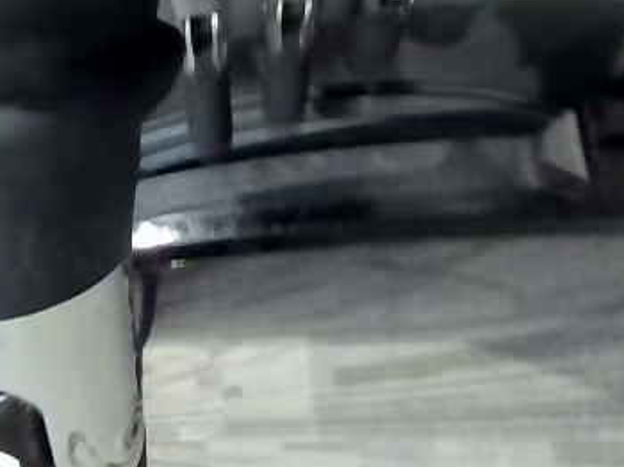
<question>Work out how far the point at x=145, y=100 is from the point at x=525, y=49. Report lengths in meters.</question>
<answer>0.091 m</answer>
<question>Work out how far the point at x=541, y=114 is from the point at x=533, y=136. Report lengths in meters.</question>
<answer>0.005 m</answer>
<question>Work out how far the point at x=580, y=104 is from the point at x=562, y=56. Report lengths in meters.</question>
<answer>0.015 m</answer>
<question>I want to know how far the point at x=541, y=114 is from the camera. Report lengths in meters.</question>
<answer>0.130 m</answer>
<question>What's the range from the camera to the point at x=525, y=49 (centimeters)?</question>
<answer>12.0 cm</answer>
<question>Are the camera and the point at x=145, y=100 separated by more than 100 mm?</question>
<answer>no</answer>
